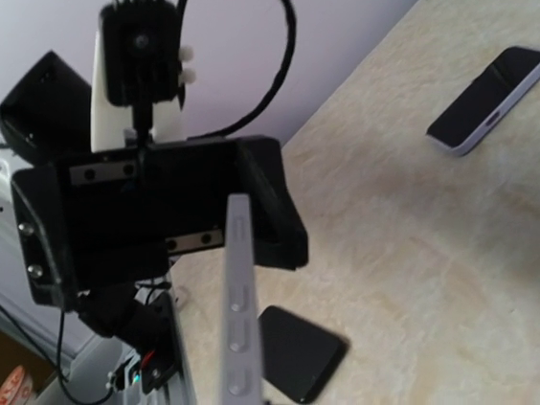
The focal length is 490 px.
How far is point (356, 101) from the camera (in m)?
0.744
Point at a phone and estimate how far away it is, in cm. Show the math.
Pixel: (303, 352)
Edge pixels: (277, 387), (309, 322)
Apparent span = √((309 − 277)² + (387 − 322)²) = 72 px
Physical span ≈ 7.1 cm
Distance = focal length × physical span ÷ apparent span = 490 × 7.1 ÷ 72 = 48.3 cm
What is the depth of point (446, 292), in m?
0.376
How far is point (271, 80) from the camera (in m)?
0.854
